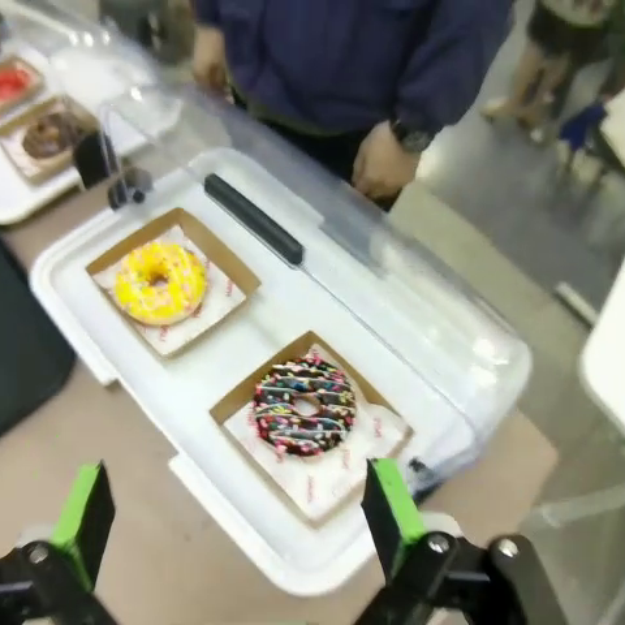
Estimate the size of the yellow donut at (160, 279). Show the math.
Real size ≈ 9.2 cm
Edge pixels: (116, 283), (206, 283)
Apparent size = 206 − 116 = 90 px
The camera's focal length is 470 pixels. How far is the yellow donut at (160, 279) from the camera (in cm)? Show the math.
Depth = focal length × real size ÷ apparent size = 470 × 9.2 ÷ 90 = 48.0 cm
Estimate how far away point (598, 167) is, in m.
1.79
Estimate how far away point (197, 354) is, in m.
0.46
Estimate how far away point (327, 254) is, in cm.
30.4
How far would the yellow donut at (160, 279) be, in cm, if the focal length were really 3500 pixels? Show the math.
Depth = focal length × real size ÷ apparent size = 3500 × 9.2 ÷ 90 = 357.8 cm
